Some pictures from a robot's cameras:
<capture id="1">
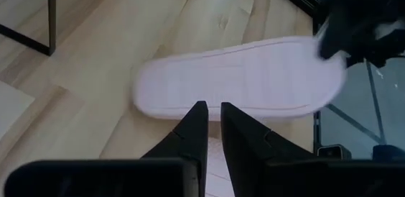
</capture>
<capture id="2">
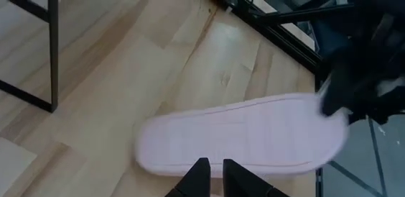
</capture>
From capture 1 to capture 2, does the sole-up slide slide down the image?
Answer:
yes
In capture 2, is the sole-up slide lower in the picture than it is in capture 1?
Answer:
yes
